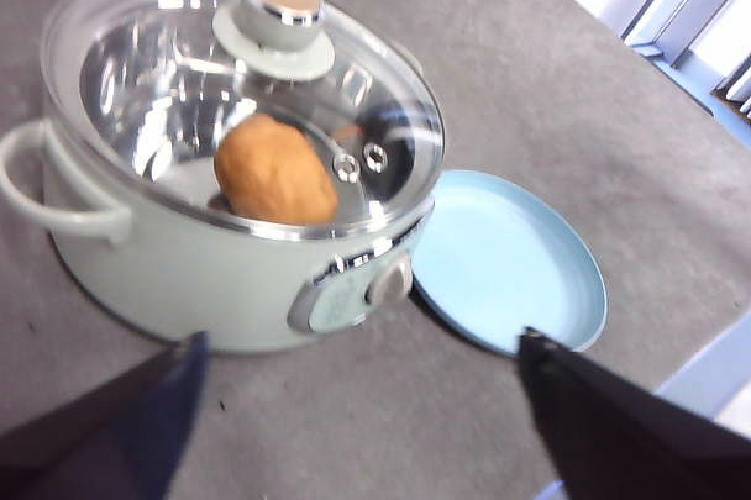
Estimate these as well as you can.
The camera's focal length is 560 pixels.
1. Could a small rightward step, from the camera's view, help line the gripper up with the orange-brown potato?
no
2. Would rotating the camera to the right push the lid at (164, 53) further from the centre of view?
yes
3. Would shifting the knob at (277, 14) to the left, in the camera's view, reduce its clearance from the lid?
yes
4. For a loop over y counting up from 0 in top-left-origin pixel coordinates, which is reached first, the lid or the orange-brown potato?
the lid
